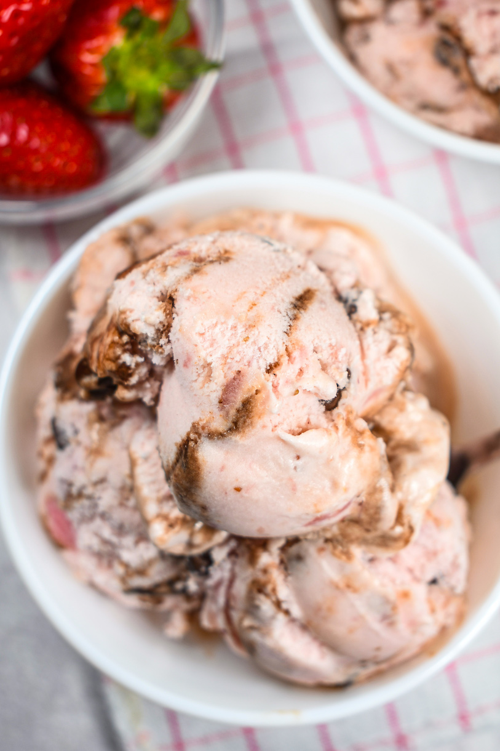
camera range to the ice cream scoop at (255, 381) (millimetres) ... 207
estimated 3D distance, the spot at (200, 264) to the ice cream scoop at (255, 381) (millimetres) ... 31
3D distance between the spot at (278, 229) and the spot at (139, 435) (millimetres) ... 66
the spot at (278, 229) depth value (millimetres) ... 264
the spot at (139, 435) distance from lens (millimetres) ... 237
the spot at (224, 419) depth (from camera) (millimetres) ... 209
